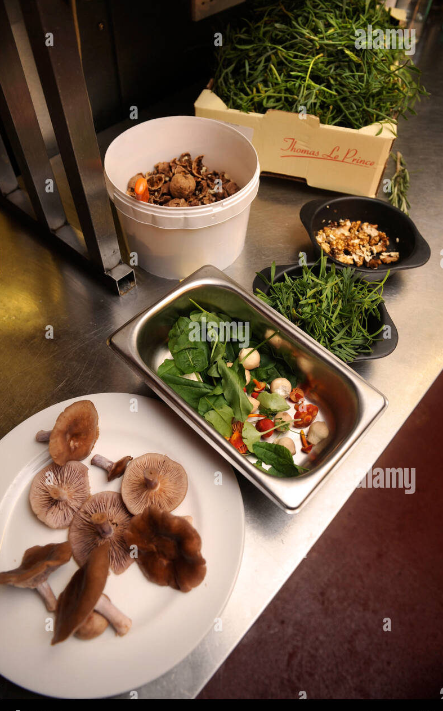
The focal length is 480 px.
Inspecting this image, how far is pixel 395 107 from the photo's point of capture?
1.15 metres

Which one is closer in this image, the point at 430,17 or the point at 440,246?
the point at 440,246

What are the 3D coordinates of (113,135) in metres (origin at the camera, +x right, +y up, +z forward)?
(-0.29, 0.59, 1.29)

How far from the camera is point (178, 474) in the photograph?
718 millimetres

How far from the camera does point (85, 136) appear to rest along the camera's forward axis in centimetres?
77

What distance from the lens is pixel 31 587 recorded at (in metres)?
0.63

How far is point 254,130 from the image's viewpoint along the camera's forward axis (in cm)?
110

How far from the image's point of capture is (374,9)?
1.22 metres

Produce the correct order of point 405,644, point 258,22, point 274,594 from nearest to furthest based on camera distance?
point 274,594 → point 258,22 → point 405,644

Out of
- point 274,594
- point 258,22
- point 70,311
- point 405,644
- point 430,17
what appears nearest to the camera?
point 274,594

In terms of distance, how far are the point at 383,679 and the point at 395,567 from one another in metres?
0.32

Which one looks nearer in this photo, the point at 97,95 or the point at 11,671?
the point at 11,671

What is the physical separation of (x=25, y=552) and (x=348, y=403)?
1.75 feet

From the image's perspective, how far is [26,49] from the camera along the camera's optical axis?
1.02 metres

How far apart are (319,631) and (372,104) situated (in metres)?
1.44

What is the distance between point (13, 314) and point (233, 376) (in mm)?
507

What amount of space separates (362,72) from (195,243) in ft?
1.89

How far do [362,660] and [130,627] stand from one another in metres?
1.08

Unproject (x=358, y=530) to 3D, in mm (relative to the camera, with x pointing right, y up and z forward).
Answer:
(464, -593, 1614)

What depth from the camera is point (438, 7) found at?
1782 mm

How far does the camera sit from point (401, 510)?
5.46ft

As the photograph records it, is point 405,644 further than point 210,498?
Yes

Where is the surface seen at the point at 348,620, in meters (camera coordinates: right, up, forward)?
(0.38, -0.80, 1.45)
